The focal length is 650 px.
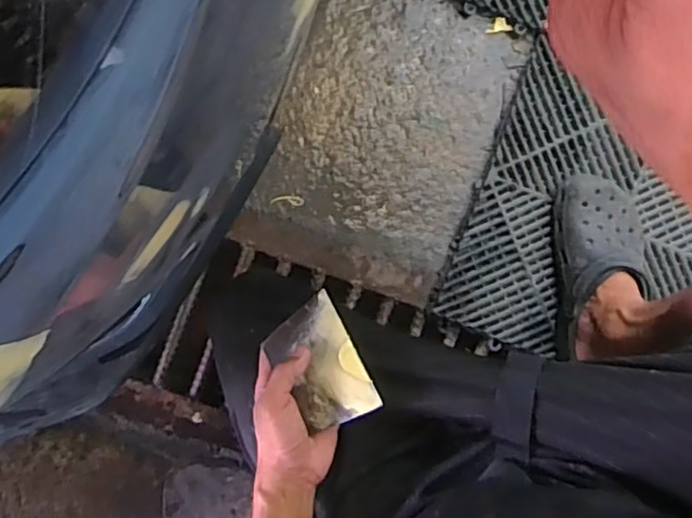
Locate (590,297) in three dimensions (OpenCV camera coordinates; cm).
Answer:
(30.5, 4.8, 81.3)

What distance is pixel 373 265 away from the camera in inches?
34.22

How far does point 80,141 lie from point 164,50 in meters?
0.040

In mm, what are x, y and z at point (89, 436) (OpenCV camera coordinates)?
(-344, 238, 866)

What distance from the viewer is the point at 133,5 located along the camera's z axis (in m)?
0.190

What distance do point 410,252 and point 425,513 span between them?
40.9 centimetres

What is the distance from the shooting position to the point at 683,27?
0.132 metres

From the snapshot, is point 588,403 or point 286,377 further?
point 286,377

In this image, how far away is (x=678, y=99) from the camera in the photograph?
142 mm

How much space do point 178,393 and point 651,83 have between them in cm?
81.9

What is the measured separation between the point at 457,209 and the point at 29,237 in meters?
0.713

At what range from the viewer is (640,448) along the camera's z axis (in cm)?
50.7

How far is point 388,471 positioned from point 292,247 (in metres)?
0.340

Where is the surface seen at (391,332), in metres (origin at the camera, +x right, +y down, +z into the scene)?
(0.044, 0.070, 0.623)

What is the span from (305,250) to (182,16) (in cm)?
66.7

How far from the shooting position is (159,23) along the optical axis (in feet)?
0.646

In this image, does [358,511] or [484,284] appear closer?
[358,511]

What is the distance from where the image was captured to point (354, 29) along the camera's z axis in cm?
83.7

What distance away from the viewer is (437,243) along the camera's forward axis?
87.8 cm

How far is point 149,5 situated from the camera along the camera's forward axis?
192 mm

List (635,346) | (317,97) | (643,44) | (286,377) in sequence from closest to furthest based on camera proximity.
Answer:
(643,44) → (286,377) → (635,346) → (317,97)

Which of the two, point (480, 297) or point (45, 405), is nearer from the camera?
point (45, 405)

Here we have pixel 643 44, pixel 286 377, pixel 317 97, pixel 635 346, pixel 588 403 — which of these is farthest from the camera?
pixel 317 97
